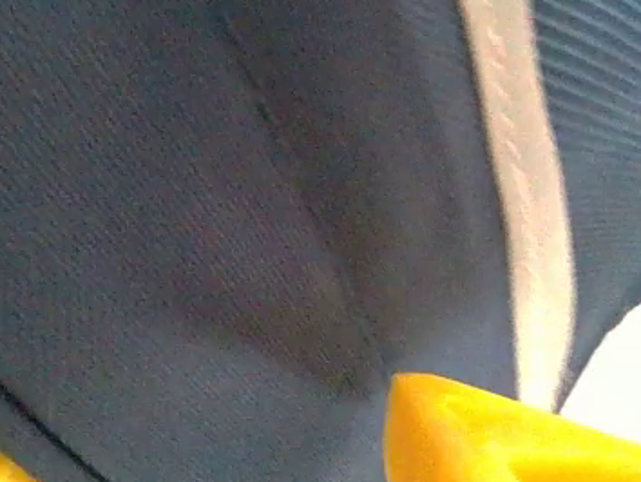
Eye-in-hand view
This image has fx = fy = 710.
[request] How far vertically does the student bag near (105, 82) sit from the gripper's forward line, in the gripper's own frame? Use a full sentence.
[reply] Seen from the wrist camera, the student bag near (105, 82) sits off the gripper axis vertically, at 48 mm up.
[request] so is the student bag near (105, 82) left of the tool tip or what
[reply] Yep
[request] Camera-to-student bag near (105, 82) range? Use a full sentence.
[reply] The student bag near (105, 82) is at a depth of 69 mm.
